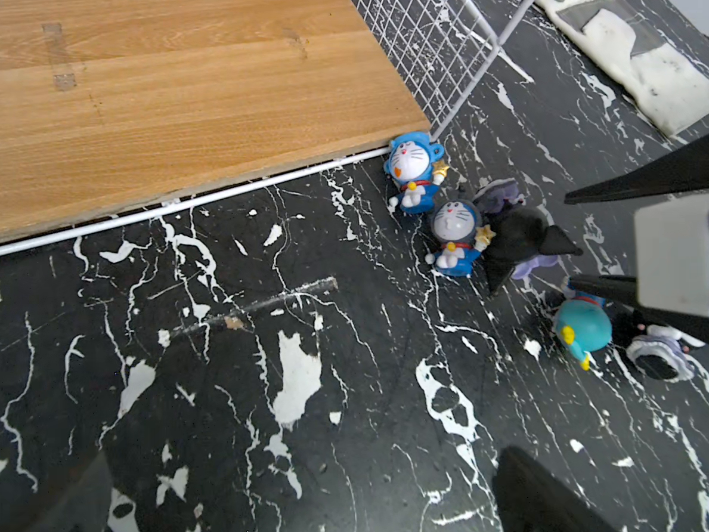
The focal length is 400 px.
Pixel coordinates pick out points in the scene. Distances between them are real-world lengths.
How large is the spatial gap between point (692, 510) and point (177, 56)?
15.14 inches

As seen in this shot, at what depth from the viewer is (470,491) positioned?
211mm

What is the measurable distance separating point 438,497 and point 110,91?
26.3 centimetres

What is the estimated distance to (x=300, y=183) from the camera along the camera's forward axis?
24.4cm

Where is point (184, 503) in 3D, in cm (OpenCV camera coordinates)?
(-7.1, 9.1, 16.3)

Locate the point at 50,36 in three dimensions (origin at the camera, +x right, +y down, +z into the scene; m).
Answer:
(-0.176, -0.125, 0.205)

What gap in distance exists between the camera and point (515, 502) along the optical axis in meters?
0.102

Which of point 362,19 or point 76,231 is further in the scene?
point 362,19

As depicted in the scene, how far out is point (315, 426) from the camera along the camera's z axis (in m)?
0.194

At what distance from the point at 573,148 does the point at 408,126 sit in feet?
0.537

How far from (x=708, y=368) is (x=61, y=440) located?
38.5 centimetres

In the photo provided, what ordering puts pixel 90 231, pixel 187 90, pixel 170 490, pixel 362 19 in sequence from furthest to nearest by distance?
pixel 362 19
pixel 187 90
pixel 90 231
pixel 170 490

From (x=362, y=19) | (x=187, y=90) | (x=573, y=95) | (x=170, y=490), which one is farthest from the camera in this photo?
(x=573, y=95)

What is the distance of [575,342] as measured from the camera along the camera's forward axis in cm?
24.9

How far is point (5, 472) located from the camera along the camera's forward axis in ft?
0.470

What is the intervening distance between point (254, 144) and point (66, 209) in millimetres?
104

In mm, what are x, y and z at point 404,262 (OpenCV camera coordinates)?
(28, -3, 249)

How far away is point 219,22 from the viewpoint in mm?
256

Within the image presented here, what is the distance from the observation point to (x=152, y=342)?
18.0 cm

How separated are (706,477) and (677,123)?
30.4cm

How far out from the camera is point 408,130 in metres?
0.276

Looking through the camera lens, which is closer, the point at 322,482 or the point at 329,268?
the point at 322,482

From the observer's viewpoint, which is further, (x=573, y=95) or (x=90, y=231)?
(x=573, y=95)
